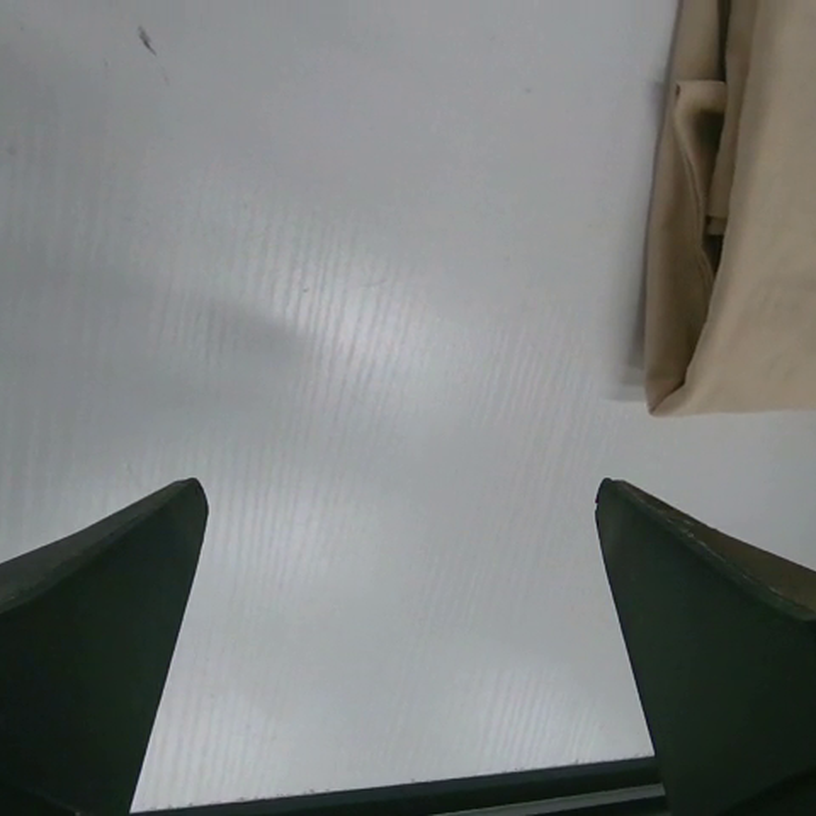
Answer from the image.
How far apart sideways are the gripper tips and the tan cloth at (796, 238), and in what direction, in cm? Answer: right by 17.9 centimetres
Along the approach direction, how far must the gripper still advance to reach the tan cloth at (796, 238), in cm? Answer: 16.4 centimetres
